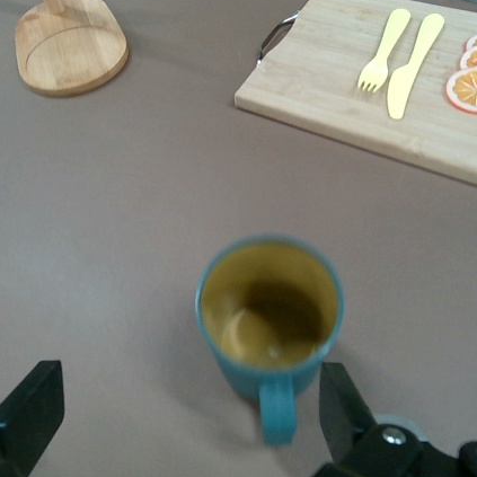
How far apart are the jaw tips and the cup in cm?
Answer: 16.7
